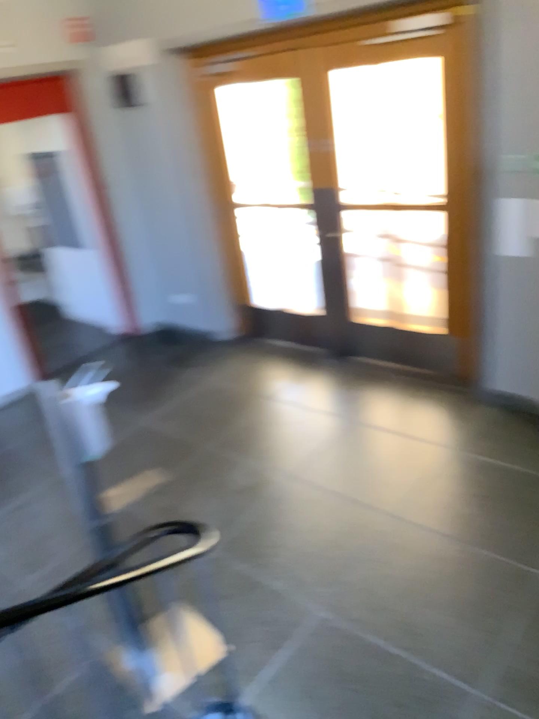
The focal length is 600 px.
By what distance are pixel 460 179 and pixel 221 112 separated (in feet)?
6.54

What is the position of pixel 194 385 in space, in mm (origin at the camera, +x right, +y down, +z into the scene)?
(-594, 264, 4801)

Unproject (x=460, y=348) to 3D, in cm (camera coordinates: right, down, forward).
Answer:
(128, -2, 402)

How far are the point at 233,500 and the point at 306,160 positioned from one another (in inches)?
94.6

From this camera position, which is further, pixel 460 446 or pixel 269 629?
pixel 460 446

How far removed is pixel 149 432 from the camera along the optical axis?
4199 millimetres

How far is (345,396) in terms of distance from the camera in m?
4.27

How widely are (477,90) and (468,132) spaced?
23 centimetres

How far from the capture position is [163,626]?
270cm

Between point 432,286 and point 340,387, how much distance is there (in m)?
0.97

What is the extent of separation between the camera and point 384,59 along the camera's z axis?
11.9 feet

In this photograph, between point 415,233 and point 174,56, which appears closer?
point 415,233

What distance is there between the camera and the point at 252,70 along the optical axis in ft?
13.9

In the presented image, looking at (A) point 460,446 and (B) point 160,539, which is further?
(A) point 460,446

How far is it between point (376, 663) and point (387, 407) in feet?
6.29

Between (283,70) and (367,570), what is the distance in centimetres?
322

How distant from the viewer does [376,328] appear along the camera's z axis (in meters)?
4.52

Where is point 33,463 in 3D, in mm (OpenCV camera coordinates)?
(-1600, 762, 4113)

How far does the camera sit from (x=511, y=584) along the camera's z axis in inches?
103

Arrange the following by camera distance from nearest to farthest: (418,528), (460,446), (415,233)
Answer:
(418,528), (460,446), (415,233)

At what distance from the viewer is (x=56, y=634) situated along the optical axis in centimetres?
261

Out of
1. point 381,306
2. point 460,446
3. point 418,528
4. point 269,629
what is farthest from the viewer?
point 381,306

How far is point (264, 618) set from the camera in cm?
265
